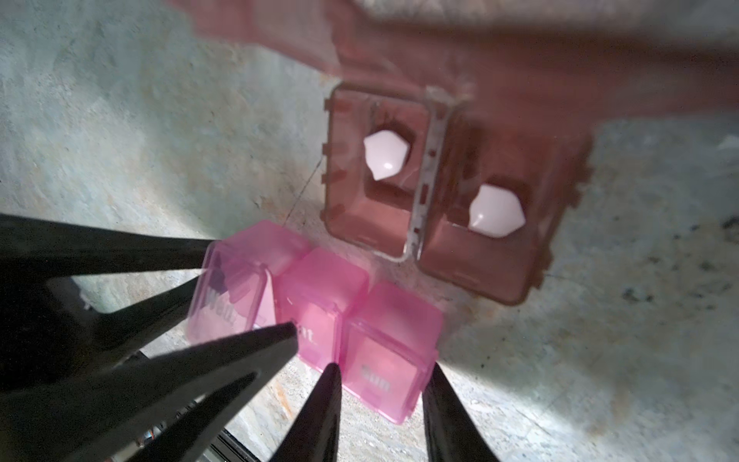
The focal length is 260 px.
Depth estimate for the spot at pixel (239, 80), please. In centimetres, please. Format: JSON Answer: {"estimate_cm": 10.0}
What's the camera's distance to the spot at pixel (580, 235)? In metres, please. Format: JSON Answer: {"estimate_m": 0.069}
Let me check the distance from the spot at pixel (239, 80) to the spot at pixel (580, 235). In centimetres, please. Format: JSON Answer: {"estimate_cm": 12.4}
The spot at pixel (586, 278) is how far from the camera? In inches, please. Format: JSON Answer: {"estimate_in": 2.8}
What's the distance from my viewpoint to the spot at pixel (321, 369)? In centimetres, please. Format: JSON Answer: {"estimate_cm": 10.1}
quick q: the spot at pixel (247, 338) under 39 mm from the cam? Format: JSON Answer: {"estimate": false}
